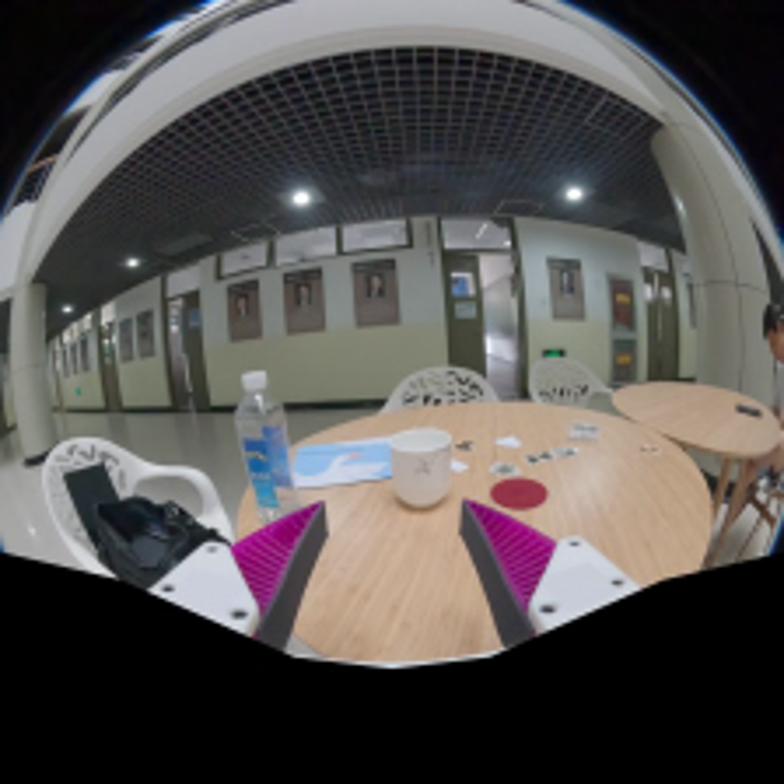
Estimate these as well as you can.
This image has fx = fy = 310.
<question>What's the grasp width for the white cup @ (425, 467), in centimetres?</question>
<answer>7.6 centimetres</answer>
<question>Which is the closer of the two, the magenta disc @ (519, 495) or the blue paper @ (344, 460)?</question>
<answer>the magenta disc</answer>
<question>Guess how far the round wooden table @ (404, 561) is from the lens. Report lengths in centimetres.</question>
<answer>30.6 centimetres</answer>
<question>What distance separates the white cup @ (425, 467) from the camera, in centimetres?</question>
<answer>39.0 centimetres</answer>
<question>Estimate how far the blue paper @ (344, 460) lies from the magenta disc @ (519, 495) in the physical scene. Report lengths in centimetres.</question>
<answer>34.8 centimetres</answer>
